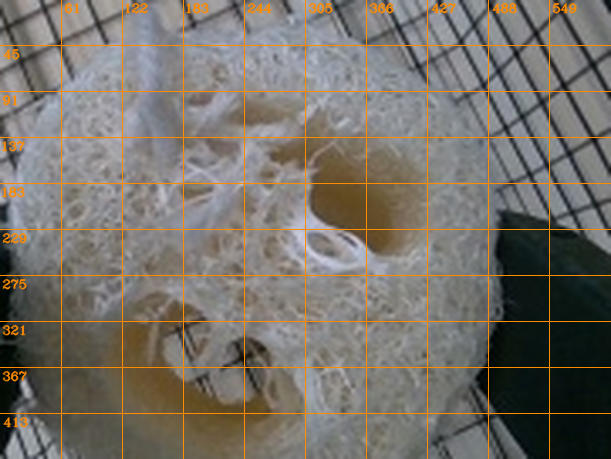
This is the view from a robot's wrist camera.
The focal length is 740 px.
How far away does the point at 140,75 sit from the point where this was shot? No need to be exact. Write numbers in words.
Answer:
Seven centimetres.
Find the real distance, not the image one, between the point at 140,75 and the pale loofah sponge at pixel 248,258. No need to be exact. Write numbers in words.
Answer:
Two centimetres.
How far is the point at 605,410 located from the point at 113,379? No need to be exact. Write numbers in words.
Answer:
Five centimetres.
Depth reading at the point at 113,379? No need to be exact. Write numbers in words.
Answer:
Seven centimetres.
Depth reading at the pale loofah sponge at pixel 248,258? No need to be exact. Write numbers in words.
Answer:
Seven centimetres.
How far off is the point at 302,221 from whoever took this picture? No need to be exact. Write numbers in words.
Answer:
Seven centimetres.
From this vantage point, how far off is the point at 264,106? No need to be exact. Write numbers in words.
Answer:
Seven centimetres.
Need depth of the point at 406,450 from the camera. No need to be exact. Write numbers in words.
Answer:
Eight centimetres.
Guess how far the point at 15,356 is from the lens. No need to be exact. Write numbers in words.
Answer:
Eight centimetres.
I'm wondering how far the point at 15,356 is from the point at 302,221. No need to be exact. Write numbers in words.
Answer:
Four centimetres.
